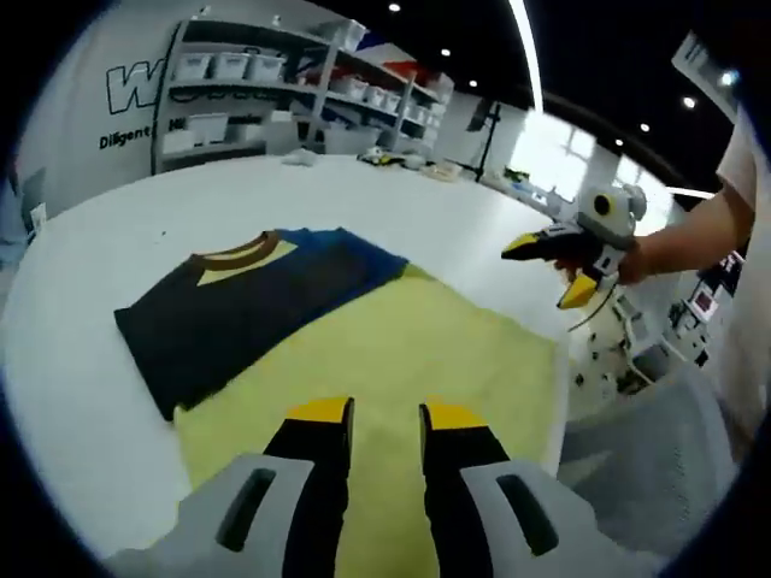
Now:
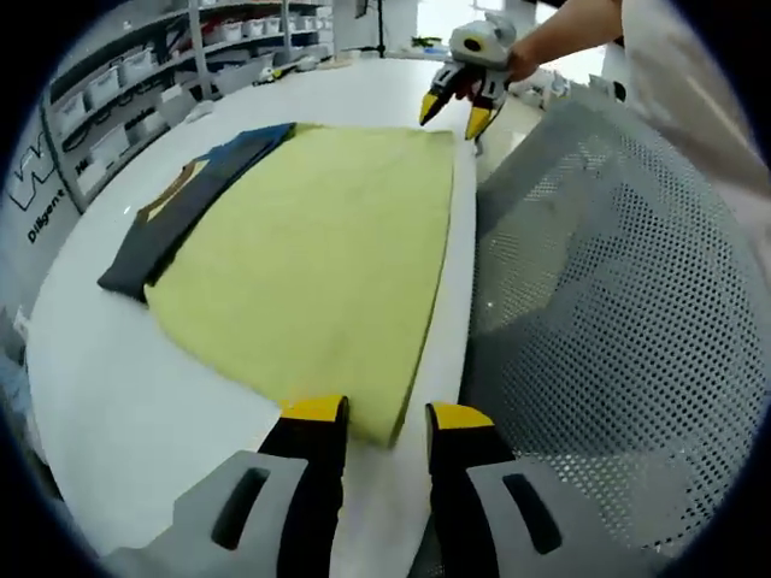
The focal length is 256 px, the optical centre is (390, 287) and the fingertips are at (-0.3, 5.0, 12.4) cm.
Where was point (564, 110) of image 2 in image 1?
[665, 389]
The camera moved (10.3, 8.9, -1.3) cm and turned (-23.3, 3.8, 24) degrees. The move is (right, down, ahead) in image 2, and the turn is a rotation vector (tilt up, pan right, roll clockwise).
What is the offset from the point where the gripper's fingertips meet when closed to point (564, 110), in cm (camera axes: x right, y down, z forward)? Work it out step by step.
Match in image 1: (665, 389)
Lens distortion: too large to triangulate
Depth ~ 14.8 cm
Right of the camera ~ 15.7 cm
Down from the camera ~ -16.1 cm
From the fingertips = (right, down, depth) - fingertips = (15.7, -16.1, 14.8) - (-0.3, 5.0, 12.4) = (16.0, -21.1, 2.4) cm
Would the fingertips close on that exact spot? no
